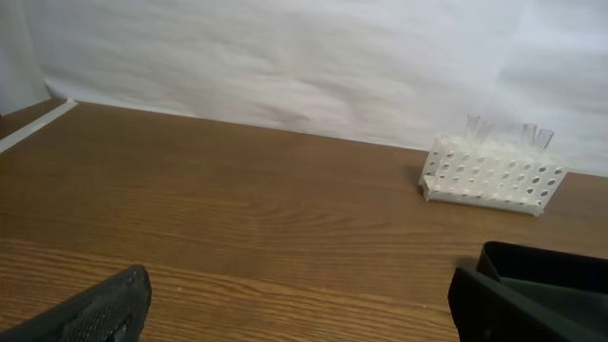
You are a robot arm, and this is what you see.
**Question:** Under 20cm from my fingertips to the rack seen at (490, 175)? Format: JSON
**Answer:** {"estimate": false}

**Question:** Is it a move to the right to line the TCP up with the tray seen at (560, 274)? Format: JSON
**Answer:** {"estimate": true}

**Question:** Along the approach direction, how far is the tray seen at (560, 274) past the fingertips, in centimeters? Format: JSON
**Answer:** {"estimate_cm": 18.6}

